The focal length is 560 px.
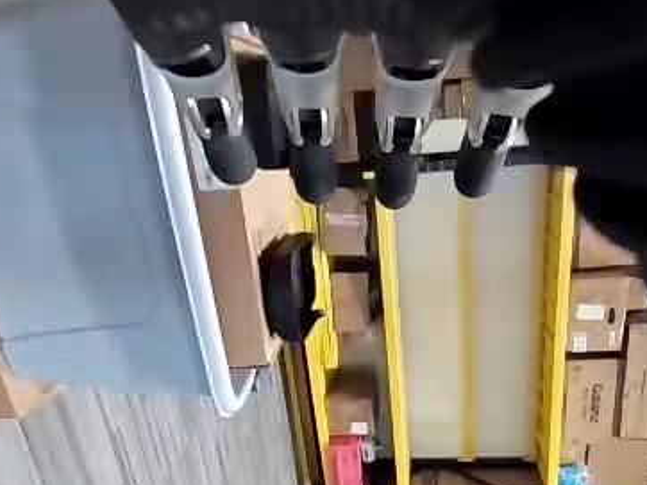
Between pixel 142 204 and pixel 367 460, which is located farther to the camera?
pixel 367 460

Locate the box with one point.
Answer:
[59, 201]

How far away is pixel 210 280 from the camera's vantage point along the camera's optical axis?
24.54 inches

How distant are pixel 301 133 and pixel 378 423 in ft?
7.76

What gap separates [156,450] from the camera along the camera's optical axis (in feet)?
4.11

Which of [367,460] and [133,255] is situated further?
[367,460]

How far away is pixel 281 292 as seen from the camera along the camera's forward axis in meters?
0.66

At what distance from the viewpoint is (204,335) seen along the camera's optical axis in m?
0.61

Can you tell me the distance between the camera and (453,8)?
0.379 feet

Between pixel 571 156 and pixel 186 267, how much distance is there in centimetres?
50.7

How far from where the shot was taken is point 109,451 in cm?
107.7

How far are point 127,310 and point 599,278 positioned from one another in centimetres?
172.6

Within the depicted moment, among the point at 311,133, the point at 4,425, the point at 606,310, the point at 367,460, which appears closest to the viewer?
the point at 311,133

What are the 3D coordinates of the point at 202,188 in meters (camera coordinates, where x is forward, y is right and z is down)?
(0.599, -0.122, -0.052)

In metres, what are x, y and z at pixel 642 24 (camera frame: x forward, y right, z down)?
(0.095, 0.051, -0.035)

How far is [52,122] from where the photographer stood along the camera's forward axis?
59.2 cm

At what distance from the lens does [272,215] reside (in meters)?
0.71

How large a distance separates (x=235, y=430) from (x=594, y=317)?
1315mm
